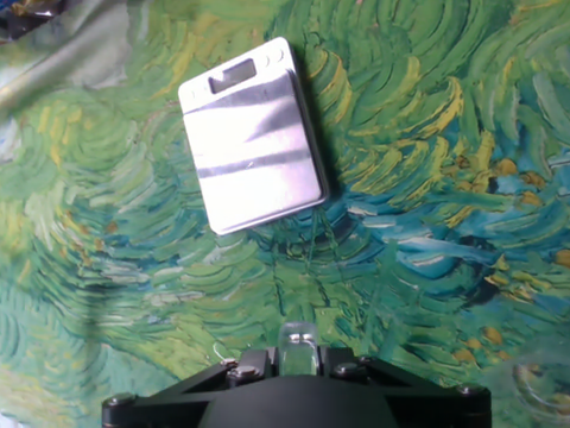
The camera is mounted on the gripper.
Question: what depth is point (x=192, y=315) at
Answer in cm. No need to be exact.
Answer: 45 cm.

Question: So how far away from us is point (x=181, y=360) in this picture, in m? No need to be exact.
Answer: 0.46 m.

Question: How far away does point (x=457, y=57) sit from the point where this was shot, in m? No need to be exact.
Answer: 0.35 m.

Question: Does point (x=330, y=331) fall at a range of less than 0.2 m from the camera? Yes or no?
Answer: No.

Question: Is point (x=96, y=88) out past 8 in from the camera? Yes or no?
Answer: Yes.

